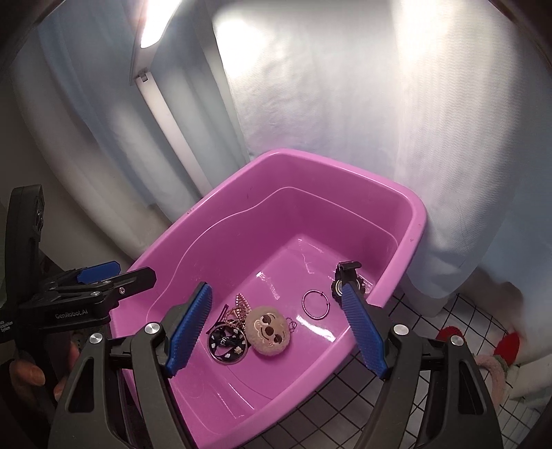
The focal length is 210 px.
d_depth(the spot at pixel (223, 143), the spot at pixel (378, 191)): 241 mm
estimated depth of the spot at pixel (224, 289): 366 mm
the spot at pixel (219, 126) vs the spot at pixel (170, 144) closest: the spot at pixel (170, 144)
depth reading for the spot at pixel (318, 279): 348 mm
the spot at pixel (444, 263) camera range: 175 mm
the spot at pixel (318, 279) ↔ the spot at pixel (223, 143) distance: 364 mm
